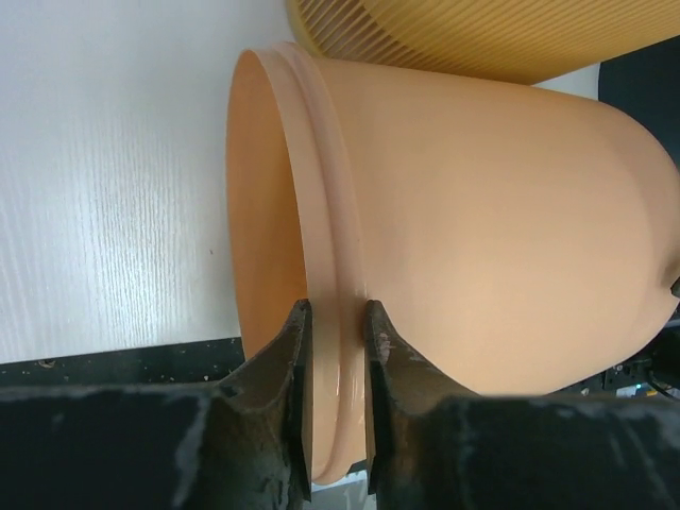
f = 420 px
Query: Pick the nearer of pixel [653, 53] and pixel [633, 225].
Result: pixel [633, 225]
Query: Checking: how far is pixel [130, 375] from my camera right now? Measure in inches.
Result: 13.5 inches
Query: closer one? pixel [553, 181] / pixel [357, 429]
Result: pixel [357, 429]
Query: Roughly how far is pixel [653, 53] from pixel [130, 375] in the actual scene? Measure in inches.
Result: 21.8 inches
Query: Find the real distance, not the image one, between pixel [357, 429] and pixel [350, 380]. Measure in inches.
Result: 1.0 inches
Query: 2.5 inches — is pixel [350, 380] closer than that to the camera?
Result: no
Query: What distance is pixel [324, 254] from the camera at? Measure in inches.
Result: 5.5 inches
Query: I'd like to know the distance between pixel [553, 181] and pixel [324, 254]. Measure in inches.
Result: 4.5 inches
